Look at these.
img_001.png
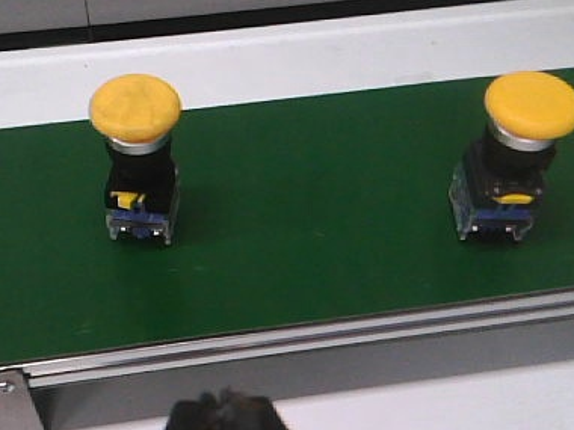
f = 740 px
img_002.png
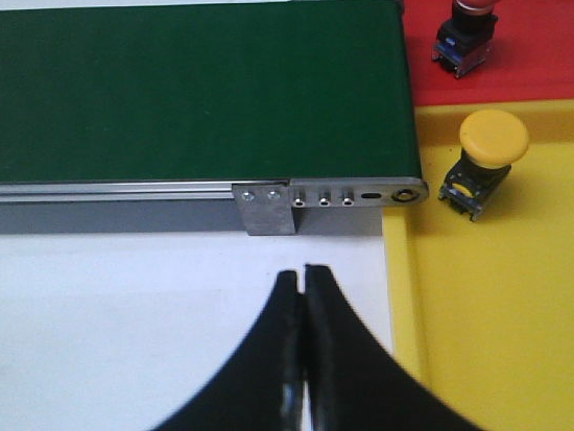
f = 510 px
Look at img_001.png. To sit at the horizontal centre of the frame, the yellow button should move right.
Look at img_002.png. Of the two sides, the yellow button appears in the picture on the right.
